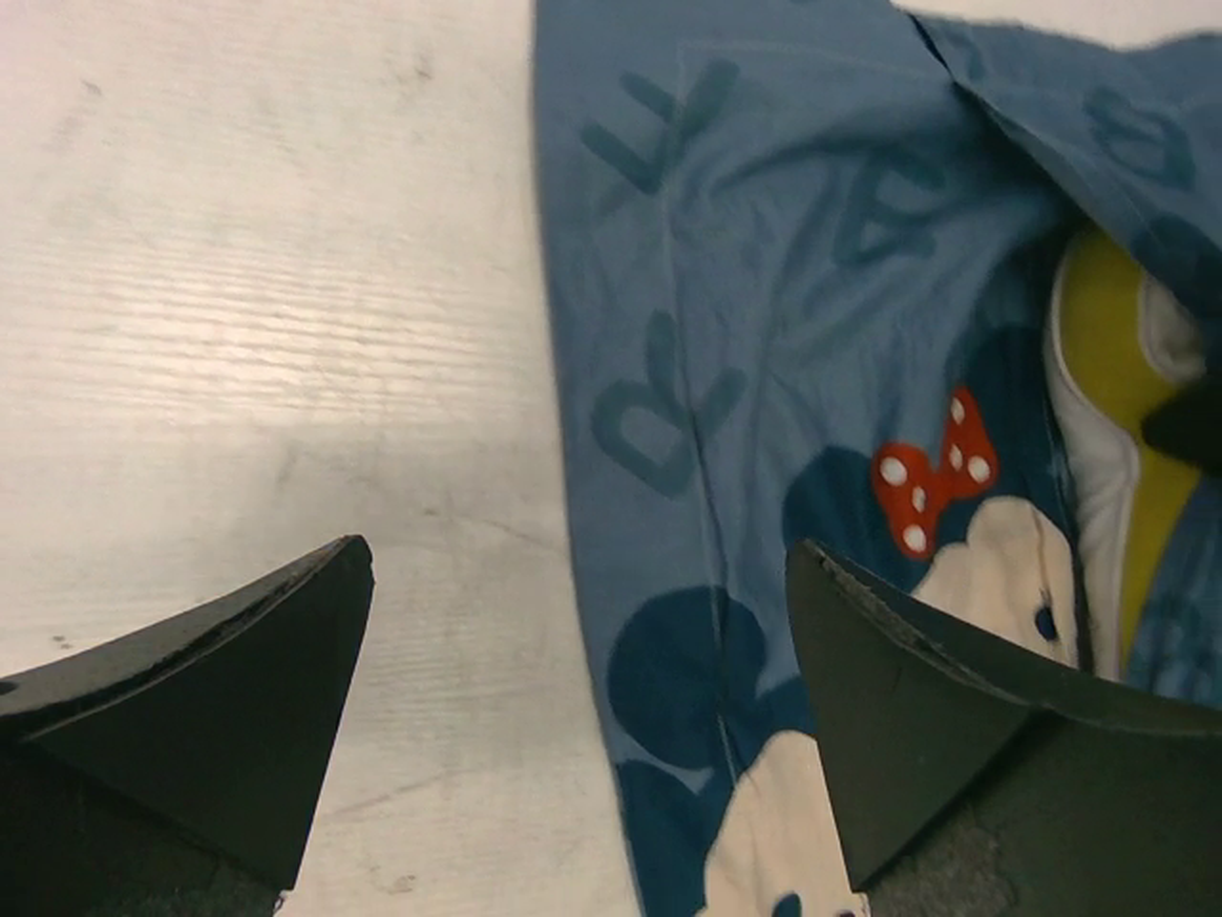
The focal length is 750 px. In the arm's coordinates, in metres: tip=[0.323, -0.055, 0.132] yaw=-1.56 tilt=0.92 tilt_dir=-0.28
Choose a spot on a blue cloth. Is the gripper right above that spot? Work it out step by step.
Blue cloth: pixel (804, 239)
Going straight down, the gripper lands at: (477, 509)
Offset right in the picture ≈ 0.124 m
Offset up in the picture ≈ 0.103 m
Picture right, in the arm's axes = (cos(yaw), sin(yaw)) = (cos(-1.56), sin(-1.56)) = (0.011, -1.000)
Picture up, in the arm's axes = (-sin(yaw), cos(yaw)) = (1.000, 0.011)
Move = offset right × picture right + offset up × picture up = 0.124 × (0.011, -1.000) + 0.103 × (1.000, 0.011) = (0.104, -0.123) m
Target = tip + move = (0.323, -0.055) + (0.104, -0.123) = (0.427, -0.178) m
Distance to move = √(0.104² + (-0.123)²) = 0.161 m
Lined up (within 0.02 m)? 0.161 ≥ 0.02, so no
